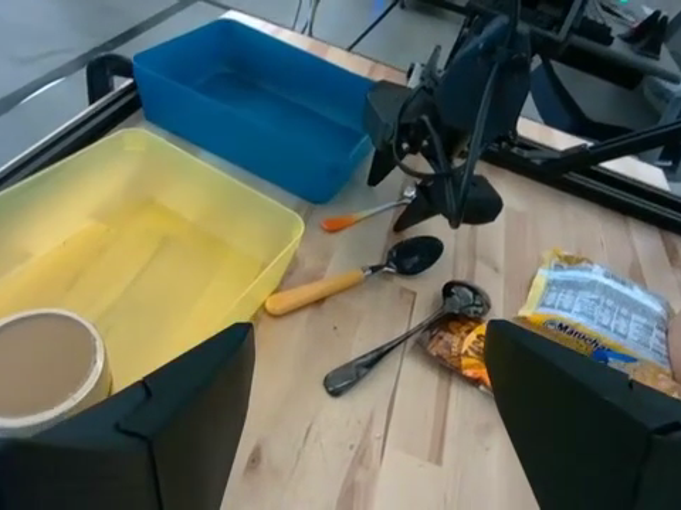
how much deeper in the frame is point column 376, row 169 than point column 246, row 449
Roughly is fine.
Around 21 centimetres deeper.
how much deeper in the frame is point column 27, row 125 than point column 104, row 160
Roughly is fine.
Around 133 centimetres deeper.
how much deeper in the frame is point column 205, row 312 than point column 158, row 427
Roughly is fine.
Around 31 centimetres deeper.
From where this photo was taken, how far away is point column 371, row 218? Roughly is fine.
Roughly 50 centimetres from the viewpoint.
